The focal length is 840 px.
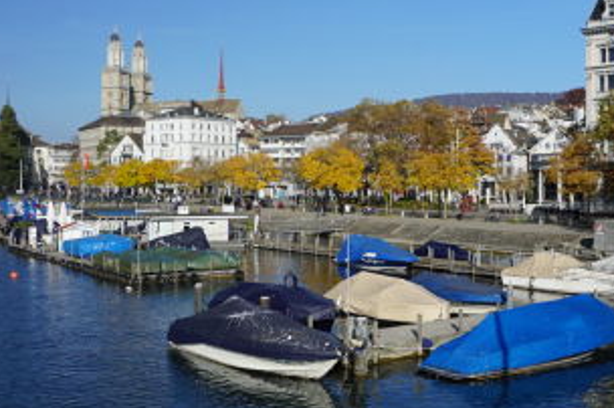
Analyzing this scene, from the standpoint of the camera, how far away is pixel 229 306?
122 ft

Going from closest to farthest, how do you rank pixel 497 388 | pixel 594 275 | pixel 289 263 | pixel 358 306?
pixel 497 388
pixel 358 306
pixel 594 275
pixel 289 263

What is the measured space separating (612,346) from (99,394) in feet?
76.1

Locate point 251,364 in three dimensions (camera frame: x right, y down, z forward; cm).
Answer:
(-230, 671, 3518)

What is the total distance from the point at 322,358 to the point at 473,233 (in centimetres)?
4821

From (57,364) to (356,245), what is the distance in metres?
31.8

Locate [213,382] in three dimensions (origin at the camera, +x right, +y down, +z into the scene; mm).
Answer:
(-3791, 7267, 34286)

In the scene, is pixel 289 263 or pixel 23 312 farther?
pixel 289 263

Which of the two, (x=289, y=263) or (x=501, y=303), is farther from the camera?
(x=289, y=263)

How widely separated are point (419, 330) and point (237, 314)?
8.08m

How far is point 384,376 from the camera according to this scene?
34.4 meters

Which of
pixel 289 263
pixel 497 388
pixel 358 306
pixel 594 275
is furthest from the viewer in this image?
pixel 289 263

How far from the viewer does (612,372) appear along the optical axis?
34653 mm

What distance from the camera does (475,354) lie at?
109 feet

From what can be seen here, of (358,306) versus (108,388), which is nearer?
(108,388)

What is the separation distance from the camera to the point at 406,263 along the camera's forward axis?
6495cm

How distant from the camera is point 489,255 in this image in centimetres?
6734

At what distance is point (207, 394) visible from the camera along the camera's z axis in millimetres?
32599

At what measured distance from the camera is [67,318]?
1965 inches

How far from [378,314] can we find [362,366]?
705 centimetres

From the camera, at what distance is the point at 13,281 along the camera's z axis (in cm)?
6626

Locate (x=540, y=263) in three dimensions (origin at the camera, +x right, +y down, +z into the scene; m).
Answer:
(14.46, 3.70, 51.21)

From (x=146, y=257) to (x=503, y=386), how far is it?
37.1m
